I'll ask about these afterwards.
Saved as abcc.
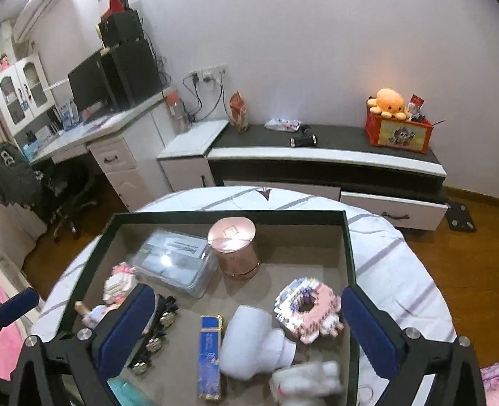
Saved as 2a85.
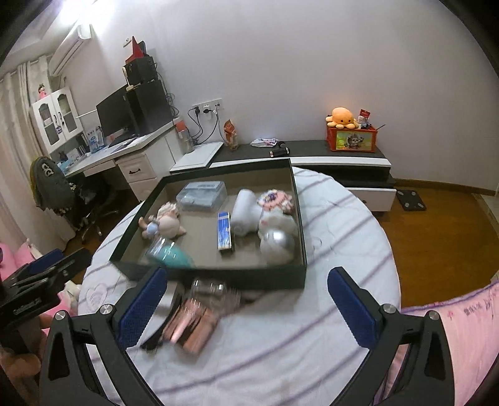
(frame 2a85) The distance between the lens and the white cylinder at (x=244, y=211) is 27.0 cm.
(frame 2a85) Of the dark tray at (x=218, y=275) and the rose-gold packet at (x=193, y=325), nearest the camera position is the rose-gold packet.
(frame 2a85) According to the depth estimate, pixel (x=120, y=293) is 24.7 cm from the camera.
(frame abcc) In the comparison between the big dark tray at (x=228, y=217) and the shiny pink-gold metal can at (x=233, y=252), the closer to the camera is the shiny pink-gold metal can.
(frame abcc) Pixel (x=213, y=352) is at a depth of 15.5 cm.
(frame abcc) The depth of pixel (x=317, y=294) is 17.1 cm.
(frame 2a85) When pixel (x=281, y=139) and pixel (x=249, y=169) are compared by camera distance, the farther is pixel (x=281, y=139).
